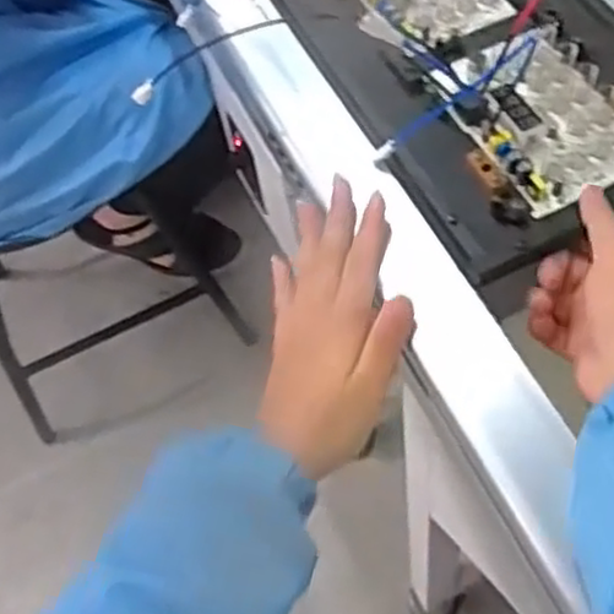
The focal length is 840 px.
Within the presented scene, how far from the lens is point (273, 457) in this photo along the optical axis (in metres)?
0.430

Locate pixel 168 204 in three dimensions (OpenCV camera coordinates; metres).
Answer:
(-0.188, -0.145, 1.154)

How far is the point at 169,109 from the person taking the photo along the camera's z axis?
2.719ft

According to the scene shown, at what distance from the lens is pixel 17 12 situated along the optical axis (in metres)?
0.827

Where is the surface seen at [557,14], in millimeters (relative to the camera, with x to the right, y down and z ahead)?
(174, -204, 554)

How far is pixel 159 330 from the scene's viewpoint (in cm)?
136.6

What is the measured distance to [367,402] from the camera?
438 millimetres

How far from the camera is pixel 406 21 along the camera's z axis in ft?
1.849

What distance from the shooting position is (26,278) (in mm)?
1449

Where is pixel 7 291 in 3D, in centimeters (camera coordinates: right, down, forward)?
(-50.0, -3.3, 144.3)

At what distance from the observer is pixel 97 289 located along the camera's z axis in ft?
4.721

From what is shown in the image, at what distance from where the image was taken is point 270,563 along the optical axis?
418mm
